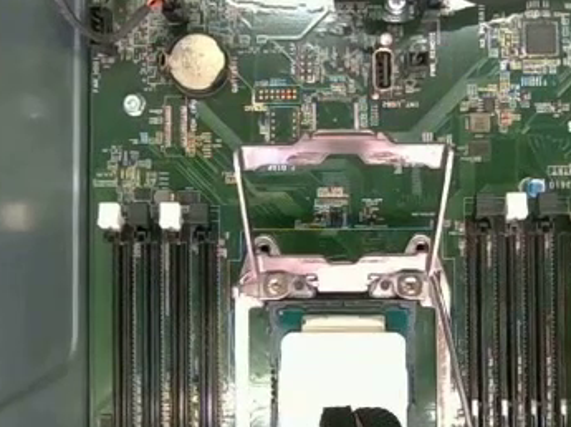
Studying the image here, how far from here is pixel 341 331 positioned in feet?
0.741

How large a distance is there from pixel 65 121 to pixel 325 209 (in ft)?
0.308

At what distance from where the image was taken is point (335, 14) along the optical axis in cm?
23.3

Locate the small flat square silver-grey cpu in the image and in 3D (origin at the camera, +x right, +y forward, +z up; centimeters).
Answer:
[343, 386], at (2.0, 22.5, -5.8)

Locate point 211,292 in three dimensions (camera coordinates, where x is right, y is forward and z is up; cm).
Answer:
(-2.6, 23.5, -2.7)

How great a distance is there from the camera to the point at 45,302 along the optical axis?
0.211 metres

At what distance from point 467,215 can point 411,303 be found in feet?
0.120

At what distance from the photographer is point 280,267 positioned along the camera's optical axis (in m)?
0.232

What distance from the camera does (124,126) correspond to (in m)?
0.238

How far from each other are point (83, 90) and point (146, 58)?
25 mm

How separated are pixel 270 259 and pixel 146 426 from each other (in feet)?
0.241

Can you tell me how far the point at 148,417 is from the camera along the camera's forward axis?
9.31 inches

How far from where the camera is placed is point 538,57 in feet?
0.748

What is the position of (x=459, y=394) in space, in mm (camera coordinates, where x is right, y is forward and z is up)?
(61, 229, -63)

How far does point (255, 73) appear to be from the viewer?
0.235 meters

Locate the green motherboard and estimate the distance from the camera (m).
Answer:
(566, 95), 0.227 m

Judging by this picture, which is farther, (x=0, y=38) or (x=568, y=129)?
(x=568, y=129)

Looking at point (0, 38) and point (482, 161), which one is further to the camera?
point (482, 161)
